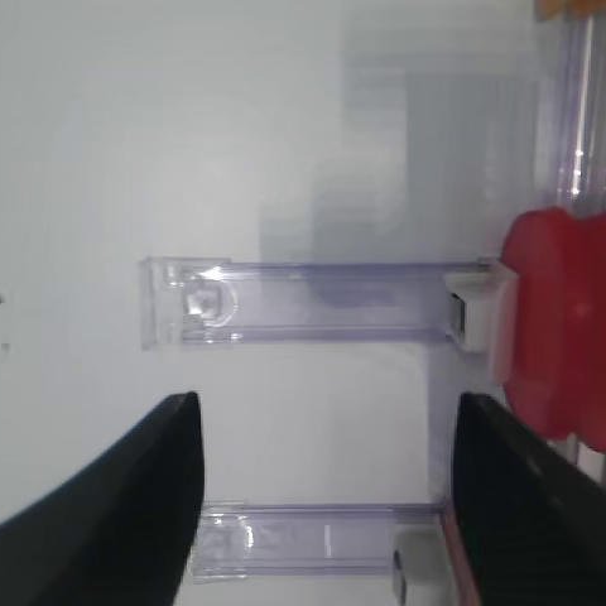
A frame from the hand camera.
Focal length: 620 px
How far is it from the fingertips to the tomato slices at column 596, row 331? In m, please. Roughly is fine.
0.10 meters

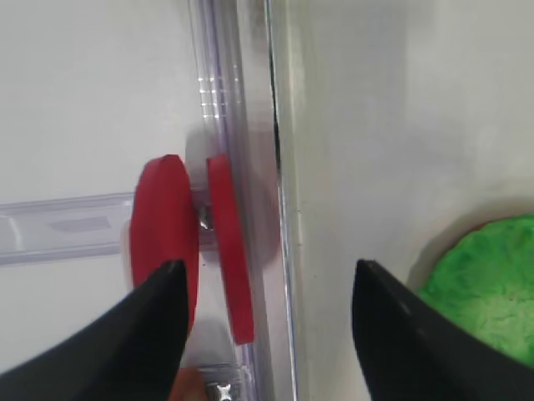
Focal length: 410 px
How far is it from the fingertips to the white tray at column 350, row 125? In m, please. Roughly is fine.
0.11 meters

